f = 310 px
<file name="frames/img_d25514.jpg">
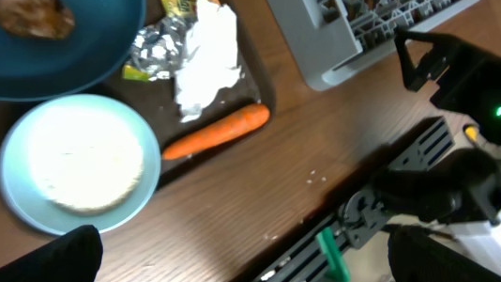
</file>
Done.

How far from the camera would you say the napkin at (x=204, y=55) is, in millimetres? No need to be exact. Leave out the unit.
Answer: 324
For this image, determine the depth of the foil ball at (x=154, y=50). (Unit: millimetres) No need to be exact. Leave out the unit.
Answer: 325
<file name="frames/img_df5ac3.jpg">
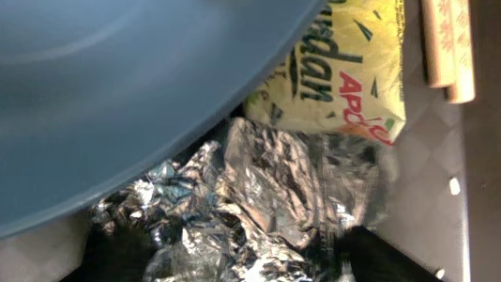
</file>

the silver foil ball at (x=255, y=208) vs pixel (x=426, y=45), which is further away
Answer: pixel (x=426, y=45)
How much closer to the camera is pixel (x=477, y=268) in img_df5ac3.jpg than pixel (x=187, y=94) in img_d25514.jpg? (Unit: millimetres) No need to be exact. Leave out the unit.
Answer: 212
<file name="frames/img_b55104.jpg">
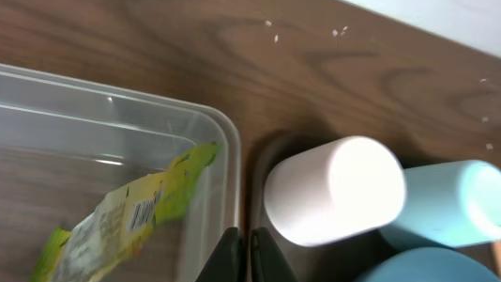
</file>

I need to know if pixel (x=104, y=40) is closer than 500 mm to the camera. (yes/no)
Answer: Yes
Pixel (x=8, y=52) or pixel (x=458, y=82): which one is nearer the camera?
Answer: pixel (x=8, y=52)
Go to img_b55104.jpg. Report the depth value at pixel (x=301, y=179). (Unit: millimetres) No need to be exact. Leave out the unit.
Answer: 212
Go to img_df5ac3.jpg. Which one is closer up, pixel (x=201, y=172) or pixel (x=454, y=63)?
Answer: pixel (x=201, y=172)
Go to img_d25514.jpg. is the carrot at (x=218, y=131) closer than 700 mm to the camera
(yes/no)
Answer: Yes
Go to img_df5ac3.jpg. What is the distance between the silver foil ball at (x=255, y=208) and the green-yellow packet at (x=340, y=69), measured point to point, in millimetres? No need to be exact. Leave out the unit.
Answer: 45
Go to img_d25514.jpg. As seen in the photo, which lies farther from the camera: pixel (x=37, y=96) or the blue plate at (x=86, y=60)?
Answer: blue plate at (x=86, y=60)
